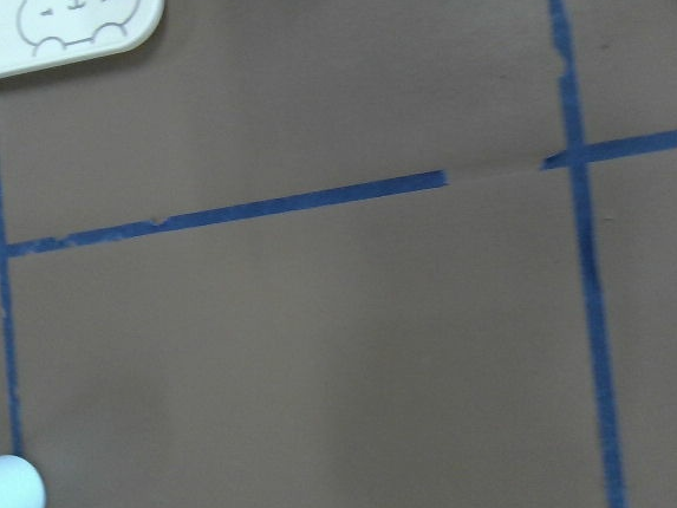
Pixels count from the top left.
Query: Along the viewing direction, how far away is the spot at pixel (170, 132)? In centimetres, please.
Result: roughly 37 cm
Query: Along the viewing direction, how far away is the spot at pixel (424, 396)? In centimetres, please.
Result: roughly 33 cm
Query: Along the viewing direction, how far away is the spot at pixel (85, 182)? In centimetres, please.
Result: roughly 39 cm
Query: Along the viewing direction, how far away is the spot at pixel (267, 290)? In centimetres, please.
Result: roughly 35 cm
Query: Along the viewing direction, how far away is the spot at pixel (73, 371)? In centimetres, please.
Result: roughly 39 cm
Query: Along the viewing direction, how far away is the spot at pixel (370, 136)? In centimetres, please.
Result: roughly 33 cm
